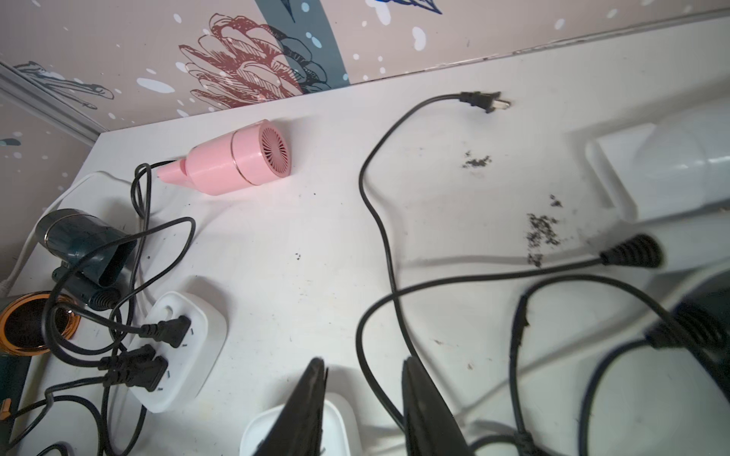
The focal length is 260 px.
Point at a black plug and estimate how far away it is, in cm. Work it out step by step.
Pixel: (487, 102)
Edge pixels: (462, 102), (509, 102)
Size in pixels = 509 - 462 = 47 px
Physical size: about 5.1 cm
Distance = focal length * physical size / size in pixels = 260 * 5.1 / 47 = 28.2 cm
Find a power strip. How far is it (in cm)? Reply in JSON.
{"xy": [191, 360], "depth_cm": 25.7}
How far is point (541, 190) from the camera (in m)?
0.24
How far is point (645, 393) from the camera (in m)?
0.17
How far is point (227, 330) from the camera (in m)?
0.29
